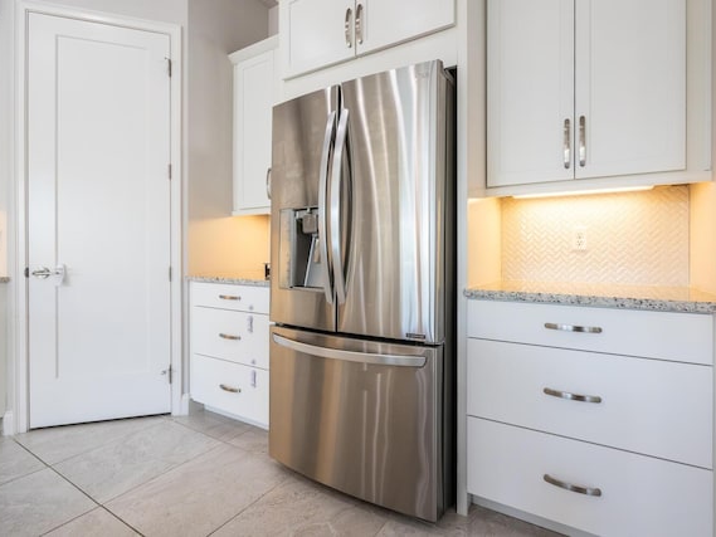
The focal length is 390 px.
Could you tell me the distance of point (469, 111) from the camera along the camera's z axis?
1595 mm

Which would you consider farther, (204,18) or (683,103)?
(204,18)

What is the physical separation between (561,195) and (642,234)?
1.25 feet

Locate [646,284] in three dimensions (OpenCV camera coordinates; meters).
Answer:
(1.28, 0.07, 1.73)

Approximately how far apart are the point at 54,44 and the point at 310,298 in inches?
90.5

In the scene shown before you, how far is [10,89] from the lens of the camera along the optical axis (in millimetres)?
2369

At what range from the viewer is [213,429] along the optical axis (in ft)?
8.03

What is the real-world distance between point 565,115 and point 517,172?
284mm

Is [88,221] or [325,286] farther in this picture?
[88,221]

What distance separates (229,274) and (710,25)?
2665 millimetres

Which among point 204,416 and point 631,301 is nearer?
point 631,301

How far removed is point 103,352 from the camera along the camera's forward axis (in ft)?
8.31

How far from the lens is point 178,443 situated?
7.40 feet

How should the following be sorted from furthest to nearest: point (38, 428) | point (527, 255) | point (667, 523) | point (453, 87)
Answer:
1. point (38, 428)
2. point (527, 255)
3. point (453, 87)
4. point (667, 523)

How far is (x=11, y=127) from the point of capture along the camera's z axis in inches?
93.6

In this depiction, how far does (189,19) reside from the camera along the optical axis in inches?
105

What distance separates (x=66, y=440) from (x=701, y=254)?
3.27 metres

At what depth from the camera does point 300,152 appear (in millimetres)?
1791

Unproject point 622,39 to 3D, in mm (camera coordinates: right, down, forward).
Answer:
(1019, -881, 1500)

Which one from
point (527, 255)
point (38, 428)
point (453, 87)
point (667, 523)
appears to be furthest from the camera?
point (38, 428)

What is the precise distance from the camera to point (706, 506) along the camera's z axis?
1.17 metres

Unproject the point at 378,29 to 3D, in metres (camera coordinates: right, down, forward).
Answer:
(0.09, -1.05, 1.73)

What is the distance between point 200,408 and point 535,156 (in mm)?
2563
